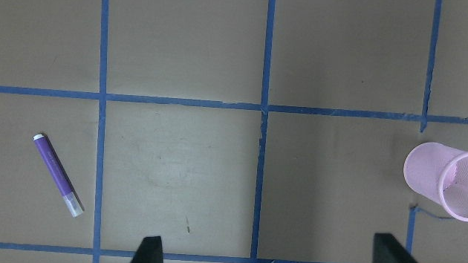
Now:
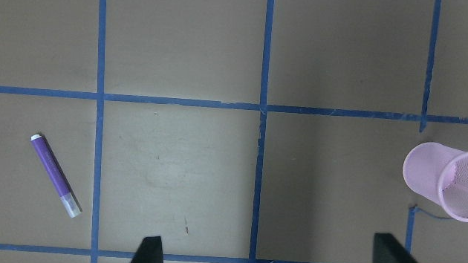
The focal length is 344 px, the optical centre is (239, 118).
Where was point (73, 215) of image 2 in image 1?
[75, 214]
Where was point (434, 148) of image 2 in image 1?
[435, 148]
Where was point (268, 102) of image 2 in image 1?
[269, 103]
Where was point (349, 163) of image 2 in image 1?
[350, 163]
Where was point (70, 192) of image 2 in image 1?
[72, 191]
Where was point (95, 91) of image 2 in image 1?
[97, 91]
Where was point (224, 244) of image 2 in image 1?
[225, 243]
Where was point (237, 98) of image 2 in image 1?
[238, 98]
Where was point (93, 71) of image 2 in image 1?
[96, 71]
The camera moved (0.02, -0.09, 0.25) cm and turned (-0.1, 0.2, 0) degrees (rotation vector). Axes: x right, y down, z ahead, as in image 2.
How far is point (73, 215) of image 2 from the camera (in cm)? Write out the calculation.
In image 1: (75, 214)
Lens distortion: small
Corrected for the turn = (75, 214) rotated by (0.1, -0.2, 0) degrees = (74, 214)
Disparity in x = 74 - 73 = 1 px, too small to triangulate
Depth: about 51.4 cm
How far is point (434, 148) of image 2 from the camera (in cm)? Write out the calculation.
In image 1: (435, 148)
Lens distortion: small
Corrected for the turn = (435, 148) rotated by (0.1, -0.2, 0) degrees = (433, 147)
Disparity in x = 433 - 434 = -1 px, too small to triangulate
Depth: about 48.9 cm
